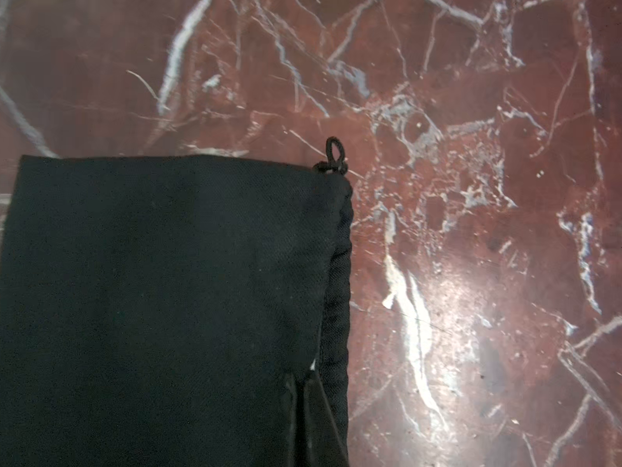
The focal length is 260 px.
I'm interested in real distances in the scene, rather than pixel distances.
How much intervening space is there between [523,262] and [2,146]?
389 mm

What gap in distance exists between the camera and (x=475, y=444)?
16.2cm

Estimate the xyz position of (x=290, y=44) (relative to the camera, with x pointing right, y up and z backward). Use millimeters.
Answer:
(-15, 133, -195)

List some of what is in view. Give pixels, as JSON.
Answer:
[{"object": "flat black pouch", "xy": [148, 303]}]

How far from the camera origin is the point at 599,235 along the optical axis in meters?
0.172

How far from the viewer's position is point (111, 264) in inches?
5.20

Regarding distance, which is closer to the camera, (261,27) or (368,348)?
(368,348)

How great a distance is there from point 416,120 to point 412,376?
159 mm

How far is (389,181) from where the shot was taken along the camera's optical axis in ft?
0.594

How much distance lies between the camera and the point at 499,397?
16.4cm

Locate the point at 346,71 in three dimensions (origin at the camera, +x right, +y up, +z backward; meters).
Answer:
(0.026, 0.110, -0.191)

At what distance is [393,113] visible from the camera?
0.187 m

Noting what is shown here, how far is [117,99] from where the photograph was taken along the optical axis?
196mm

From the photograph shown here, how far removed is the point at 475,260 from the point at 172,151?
0.221m

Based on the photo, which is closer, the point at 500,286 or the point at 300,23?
the point at 500,286

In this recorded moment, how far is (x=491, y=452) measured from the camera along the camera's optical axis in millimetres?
161

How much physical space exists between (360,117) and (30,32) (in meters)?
0.282
